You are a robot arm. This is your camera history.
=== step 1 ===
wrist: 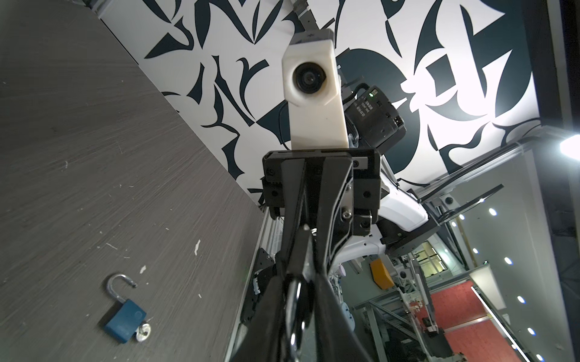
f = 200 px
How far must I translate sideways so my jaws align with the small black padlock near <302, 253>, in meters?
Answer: 0.003 right
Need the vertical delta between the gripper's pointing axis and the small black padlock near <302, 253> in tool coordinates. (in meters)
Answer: 0.016 up
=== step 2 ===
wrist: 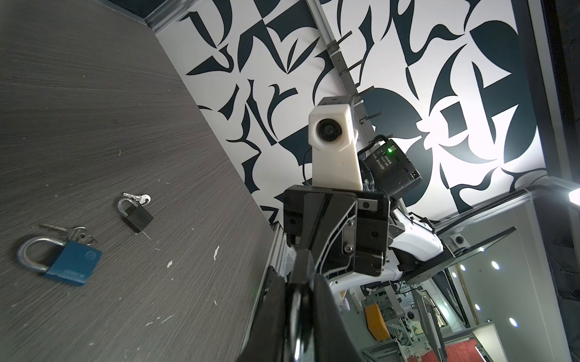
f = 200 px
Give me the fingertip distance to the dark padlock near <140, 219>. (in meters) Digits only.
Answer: 0.321
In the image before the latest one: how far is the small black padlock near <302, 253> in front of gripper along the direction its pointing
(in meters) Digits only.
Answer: 0.005
